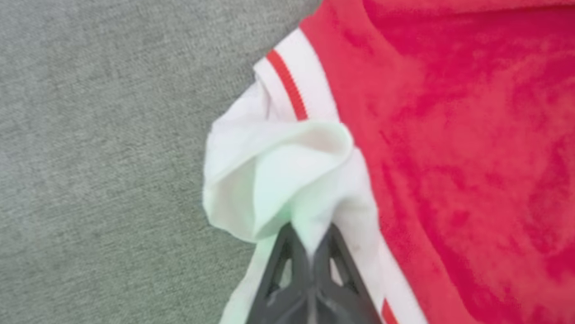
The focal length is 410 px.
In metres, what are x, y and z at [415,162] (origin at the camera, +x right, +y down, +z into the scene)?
(0.050, 0.000, 0.159)

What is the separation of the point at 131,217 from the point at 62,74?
0.205 feet

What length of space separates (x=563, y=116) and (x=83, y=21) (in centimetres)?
20.1

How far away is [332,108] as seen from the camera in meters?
0.149

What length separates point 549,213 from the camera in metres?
0.160

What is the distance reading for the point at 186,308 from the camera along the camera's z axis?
157mm

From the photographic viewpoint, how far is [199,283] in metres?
0.157

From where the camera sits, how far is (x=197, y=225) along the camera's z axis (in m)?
0.157

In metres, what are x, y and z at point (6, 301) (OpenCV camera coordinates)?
(-0.107, 0.053, 0.156)

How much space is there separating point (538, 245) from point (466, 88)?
71 mm

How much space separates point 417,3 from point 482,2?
26mm

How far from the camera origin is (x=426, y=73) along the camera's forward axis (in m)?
0.160

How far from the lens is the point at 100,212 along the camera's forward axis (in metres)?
0.157

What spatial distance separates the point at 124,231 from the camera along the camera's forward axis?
157 millimetres

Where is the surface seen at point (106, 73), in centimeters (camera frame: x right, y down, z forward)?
(-7.1, -3.4, 16.3)

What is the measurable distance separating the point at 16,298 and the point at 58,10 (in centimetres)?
11.4

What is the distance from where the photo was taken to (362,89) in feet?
0.505

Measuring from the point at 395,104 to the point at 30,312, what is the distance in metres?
0.161
